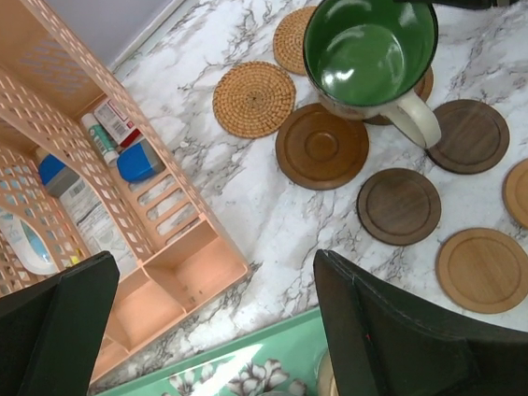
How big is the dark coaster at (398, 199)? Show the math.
Physical span: about 8.9 cm
Opposite edges: (357, 206), (440, 206)
Apparent span = 440 - 357 = 83 px
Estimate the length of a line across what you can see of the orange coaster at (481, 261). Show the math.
Physical span: about 8.8 cm
Opposite edges: (482, 228), (482, 312)
Apparent span = 312 - 228 = 84 px
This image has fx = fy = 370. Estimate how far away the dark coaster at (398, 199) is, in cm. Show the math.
Distance from the camera = focal length * physical span / apparent span = 370 * 8.9 / 83 = 39.7 cm
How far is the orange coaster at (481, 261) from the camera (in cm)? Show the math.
Distance from the camera = focal length * physical span / apparent span = 370 * 8.8 / 84 = 38.8 cm
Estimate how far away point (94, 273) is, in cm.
12.5
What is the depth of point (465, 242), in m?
0.391
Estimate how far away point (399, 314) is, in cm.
8.1
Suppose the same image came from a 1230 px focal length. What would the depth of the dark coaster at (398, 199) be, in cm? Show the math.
Distance from the camera = focal length * physical span / apparent span = 1230 * 8.9 / 83 = 131.9 cm
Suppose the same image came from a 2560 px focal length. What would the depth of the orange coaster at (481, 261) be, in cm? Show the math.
Distance from the camera = focal length * physical span / apparent span = 2560 * 8.8 / 84 = 268.2 cm
